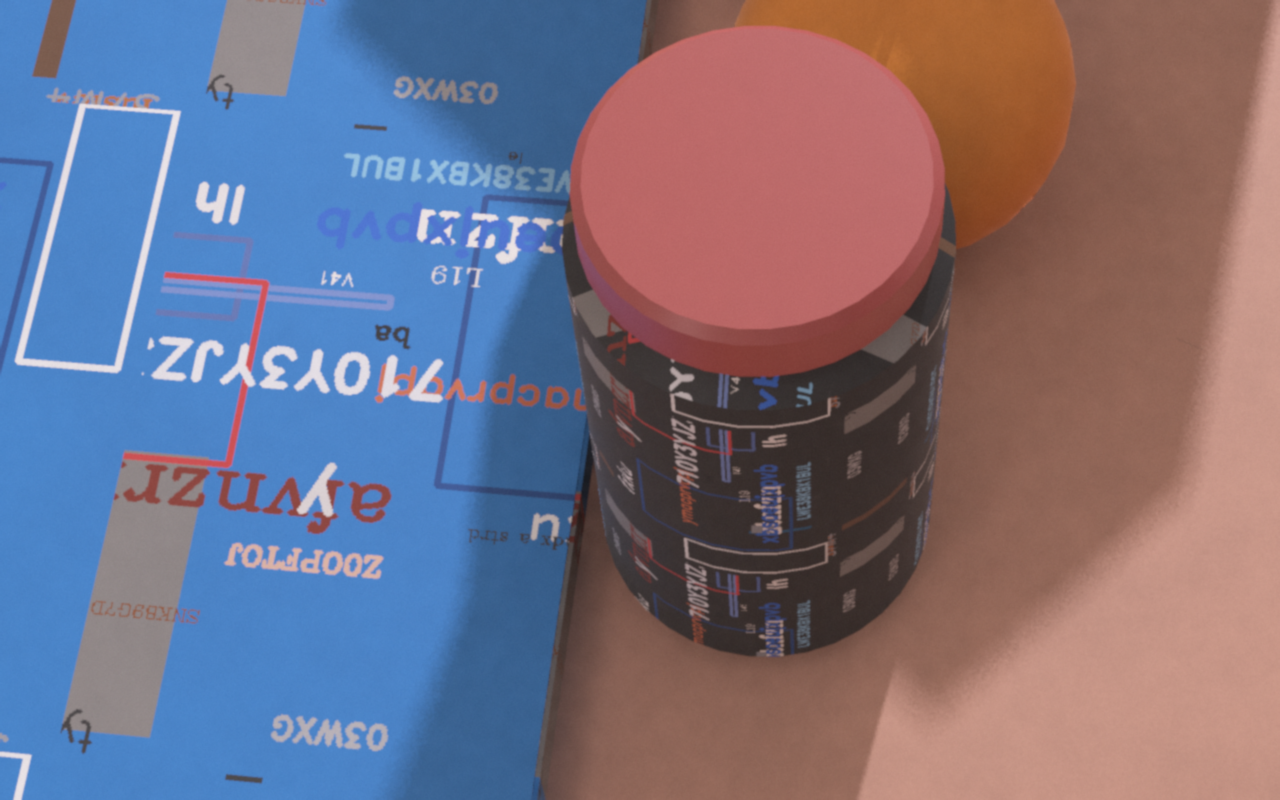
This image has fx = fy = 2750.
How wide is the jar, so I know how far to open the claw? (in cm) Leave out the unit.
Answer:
6.7
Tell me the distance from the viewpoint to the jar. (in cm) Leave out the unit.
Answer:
45.1
